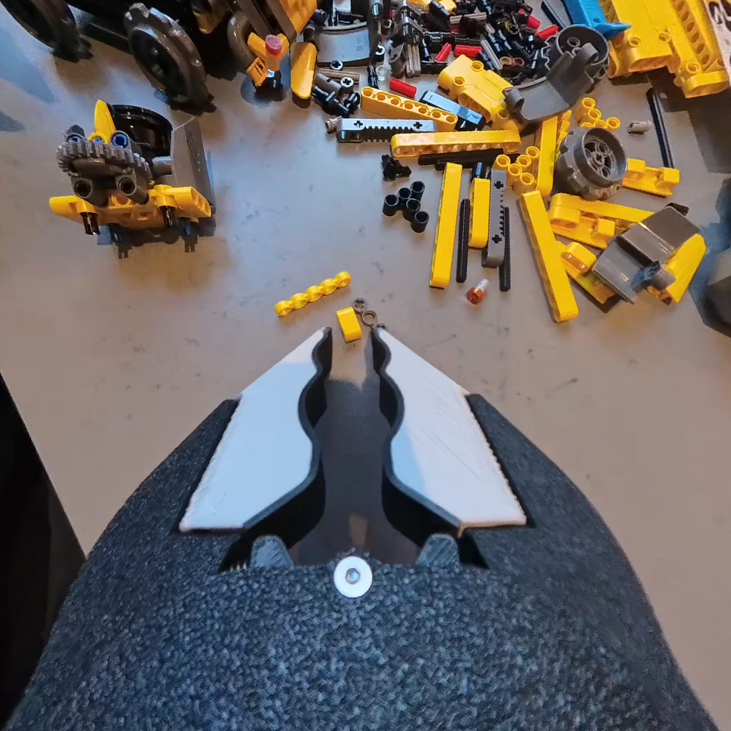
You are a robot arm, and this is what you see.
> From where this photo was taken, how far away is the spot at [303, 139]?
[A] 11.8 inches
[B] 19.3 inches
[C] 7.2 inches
[C] 7.2 inches
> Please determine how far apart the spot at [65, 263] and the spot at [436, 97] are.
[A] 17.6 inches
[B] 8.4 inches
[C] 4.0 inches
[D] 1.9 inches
[B] 8.4 inches
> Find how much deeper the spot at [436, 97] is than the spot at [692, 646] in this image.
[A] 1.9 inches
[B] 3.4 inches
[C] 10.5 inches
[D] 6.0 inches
[A] 1.9 inches
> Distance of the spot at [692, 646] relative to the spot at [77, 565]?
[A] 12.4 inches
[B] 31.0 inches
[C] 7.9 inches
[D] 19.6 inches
[A] 12.4 inches
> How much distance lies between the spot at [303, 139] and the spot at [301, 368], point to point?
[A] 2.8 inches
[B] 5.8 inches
[B] 5.8 inches
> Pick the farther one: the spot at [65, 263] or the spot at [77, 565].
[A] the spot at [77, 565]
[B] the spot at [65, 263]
[A] the spot at [77, 565]
